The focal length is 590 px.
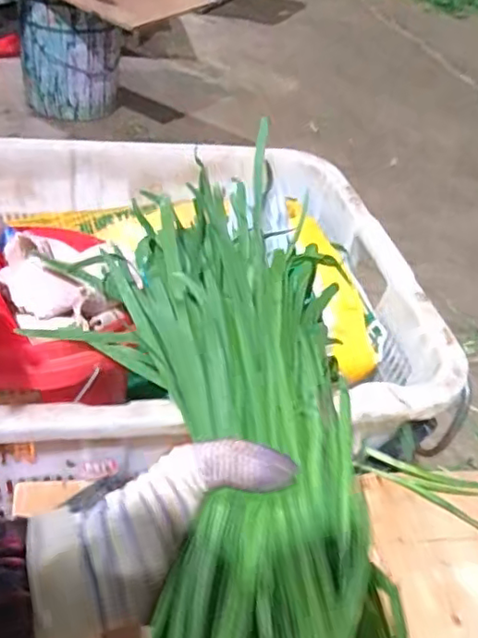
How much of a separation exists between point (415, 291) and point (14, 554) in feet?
1.63

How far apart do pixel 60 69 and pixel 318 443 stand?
140.1 cm

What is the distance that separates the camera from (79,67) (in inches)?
57.05

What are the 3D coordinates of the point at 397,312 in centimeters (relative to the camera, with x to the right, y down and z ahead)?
(16.2, -0.4, 64.7)

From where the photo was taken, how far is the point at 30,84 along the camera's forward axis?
1.52 m

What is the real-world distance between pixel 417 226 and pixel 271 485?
124.5cm

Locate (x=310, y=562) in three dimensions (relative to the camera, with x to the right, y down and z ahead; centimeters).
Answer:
(3.3, 11.5, 27.6)

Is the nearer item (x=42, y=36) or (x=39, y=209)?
(x=39, y=209)

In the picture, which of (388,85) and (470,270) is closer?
(470,270)

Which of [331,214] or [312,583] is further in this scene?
[331,214]

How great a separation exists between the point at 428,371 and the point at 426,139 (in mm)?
1344

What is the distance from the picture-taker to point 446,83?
2089 mm

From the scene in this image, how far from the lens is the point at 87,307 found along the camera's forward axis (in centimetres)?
46.4

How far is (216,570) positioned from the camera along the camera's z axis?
0.27 metres

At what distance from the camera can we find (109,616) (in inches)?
11.18

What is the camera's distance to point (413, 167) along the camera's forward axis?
1.62 meters

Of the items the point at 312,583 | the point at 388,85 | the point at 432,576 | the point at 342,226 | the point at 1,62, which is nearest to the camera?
the point at 312,583

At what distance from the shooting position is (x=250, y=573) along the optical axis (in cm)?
27.0

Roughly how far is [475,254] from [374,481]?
0.94 metres

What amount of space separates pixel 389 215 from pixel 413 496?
1.02 metres

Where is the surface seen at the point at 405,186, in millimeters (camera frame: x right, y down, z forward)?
(401, -321, 1554)

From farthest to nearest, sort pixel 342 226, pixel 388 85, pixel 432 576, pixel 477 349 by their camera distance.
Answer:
1. pixel 388 85
2. pixel 477 349
3. pixel 342 226
4. pixel 432 576

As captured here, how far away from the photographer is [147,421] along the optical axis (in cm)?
45.5
